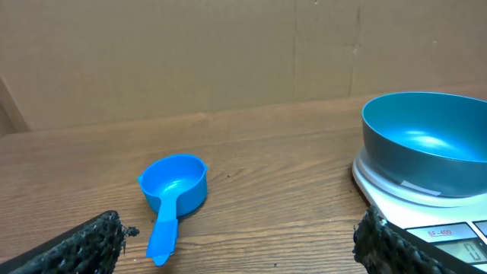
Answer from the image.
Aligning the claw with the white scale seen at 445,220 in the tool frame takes 21.4 centimetres to the right and 12.0 centimetres down.
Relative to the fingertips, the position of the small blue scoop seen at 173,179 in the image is higher.
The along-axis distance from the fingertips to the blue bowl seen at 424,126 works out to 25.5 centimetres.
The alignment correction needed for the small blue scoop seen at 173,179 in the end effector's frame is 10.6 centimetres to the left and 14.5 centimetres down.
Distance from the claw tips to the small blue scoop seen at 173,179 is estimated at 29.3 centimetres.
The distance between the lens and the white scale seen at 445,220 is 25.9 centimetres.
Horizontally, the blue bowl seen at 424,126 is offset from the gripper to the right.
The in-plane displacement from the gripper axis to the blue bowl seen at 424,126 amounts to 26.1 centimetres to the right and 6.9 centimetres down.
